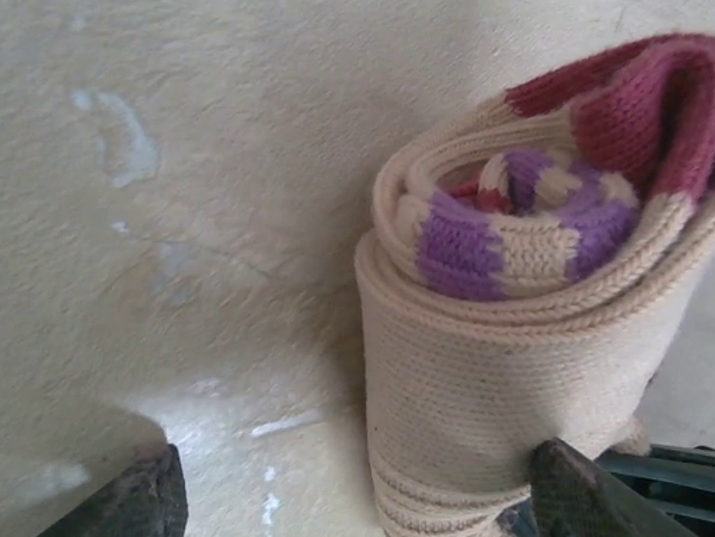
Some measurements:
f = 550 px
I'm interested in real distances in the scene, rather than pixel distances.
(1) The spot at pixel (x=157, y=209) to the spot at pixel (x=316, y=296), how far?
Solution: 3.6 centimeters
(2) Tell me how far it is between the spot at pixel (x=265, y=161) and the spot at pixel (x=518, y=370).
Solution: 5.4 centimeters
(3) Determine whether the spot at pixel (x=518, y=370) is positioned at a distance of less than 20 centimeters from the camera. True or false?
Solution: true
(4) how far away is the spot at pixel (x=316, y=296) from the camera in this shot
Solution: 10.8 centimeters
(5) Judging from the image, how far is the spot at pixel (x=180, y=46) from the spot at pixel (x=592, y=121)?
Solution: 6.3 centimeters
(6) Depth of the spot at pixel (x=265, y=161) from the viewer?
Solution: 9.5 centimeters
